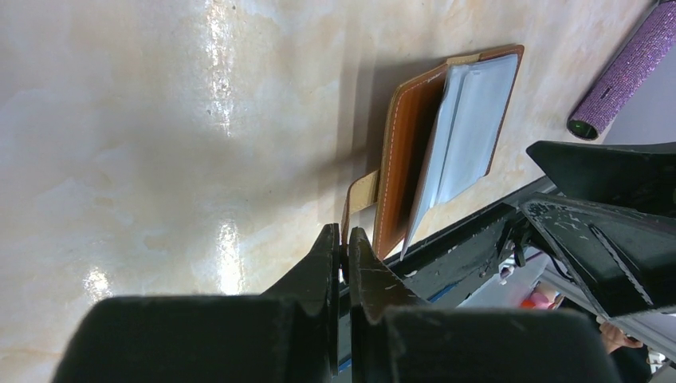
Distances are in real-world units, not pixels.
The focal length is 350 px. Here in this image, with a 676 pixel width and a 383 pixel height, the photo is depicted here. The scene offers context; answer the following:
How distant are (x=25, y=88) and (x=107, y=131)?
0.065 ft

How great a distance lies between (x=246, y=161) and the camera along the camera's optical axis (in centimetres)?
13.7

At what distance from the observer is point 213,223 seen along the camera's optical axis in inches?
5.48

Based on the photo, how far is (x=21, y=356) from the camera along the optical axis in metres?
0.113

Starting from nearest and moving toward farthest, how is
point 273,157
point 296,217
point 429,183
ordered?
point 273,157
point 296,217
point 429,183

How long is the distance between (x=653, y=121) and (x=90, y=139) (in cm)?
80.5

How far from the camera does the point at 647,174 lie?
8.56 inches

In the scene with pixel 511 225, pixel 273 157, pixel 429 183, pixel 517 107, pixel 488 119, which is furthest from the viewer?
pixel 511 225

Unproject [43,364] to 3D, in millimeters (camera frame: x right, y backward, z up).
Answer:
(-104, -119, -60)

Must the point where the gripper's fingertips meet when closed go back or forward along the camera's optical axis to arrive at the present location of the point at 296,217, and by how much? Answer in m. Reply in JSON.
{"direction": "forward", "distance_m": 0.022}

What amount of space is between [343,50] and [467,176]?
15.1cm

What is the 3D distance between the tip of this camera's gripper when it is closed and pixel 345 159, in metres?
0.044

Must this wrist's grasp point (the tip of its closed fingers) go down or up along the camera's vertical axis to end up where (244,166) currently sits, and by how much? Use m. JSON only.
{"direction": "up", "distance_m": 0.029}

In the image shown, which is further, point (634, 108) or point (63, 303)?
point (634, 108)

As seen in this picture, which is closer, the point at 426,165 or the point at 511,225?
the point at 426,165

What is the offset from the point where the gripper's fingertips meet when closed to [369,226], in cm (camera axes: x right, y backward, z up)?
(1.6, -6.4, -0.2)

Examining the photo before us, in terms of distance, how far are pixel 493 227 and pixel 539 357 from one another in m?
0.395

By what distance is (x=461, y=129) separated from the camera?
0.205 meters

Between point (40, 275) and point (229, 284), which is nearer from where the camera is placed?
point (40, 275)

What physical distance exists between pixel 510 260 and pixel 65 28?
536 millimetres

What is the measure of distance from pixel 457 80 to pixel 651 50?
0.376m

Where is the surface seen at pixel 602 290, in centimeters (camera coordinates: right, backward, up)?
(14.7, -19.4, -5.6)

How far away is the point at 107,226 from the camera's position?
0.368 feet

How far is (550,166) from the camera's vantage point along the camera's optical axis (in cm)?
24.2

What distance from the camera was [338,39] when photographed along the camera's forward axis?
0.457ft

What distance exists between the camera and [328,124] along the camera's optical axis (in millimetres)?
157

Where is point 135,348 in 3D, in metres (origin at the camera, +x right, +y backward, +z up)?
(-0.018, -0.030, -0.014)
